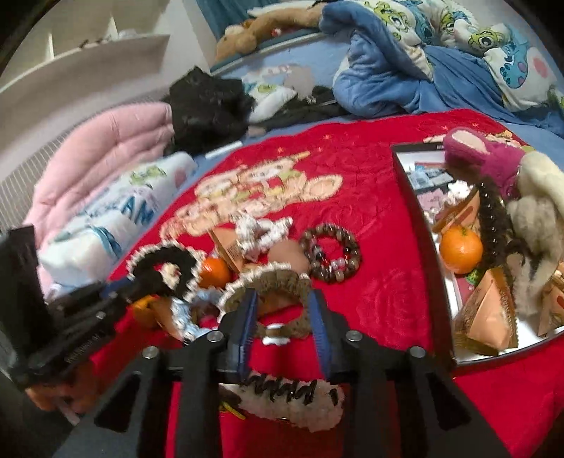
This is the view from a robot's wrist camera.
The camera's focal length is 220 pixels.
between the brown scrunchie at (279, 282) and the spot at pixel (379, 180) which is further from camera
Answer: spot at pixel (379, 180)
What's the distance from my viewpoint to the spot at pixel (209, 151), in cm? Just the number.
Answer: 87.4
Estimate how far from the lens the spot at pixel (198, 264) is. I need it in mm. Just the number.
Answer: 165
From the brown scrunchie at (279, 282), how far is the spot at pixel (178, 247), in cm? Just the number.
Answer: 8.8
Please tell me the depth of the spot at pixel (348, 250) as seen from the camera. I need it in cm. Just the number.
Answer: 20.4
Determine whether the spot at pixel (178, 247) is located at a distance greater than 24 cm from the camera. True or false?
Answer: False
